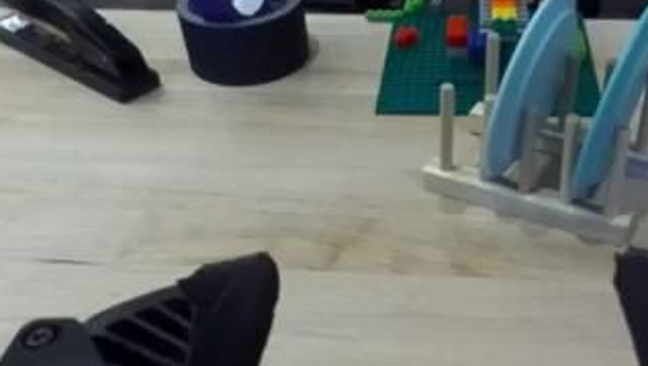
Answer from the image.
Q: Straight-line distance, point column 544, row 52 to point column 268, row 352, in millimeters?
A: 207 millimeters.
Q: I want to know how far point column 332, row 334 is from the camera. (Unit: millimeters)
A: 375 millimeters.
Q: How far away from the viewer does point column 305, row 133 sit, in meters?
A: 0.520 meters.
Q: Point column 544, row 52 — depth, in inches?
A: 14.9 inches.
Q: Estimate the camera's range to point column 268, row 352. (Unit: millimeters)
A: 370 millimeters.
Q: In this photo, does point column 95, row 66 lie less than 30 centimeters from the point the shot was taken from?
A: No.
